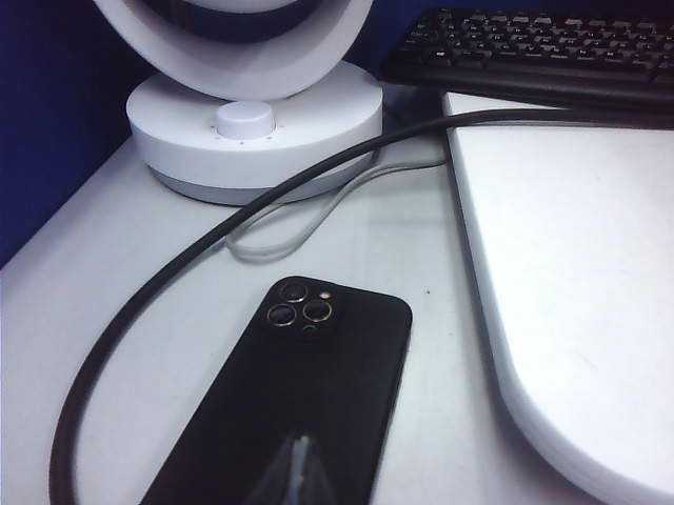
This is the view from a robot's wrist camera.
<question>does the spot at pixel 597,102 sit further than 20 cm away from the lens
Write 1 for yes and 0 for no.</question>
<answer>1</answer>
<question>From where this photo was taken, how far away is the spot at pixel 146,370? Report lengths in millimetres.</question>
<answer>211 mm.</answer>
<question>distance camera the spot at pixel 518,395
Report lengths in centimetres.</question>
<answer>16.9 cm.</answer>
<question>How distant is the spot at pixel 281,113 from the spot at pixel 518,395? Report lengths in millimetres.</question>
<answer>243 mm.</answer>
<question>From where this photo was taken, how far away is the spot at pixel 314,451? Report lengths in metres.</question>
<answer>0.166 m.</answer>
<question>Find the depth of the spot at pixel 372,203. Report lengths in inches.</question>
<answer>12.1 in.</answer>
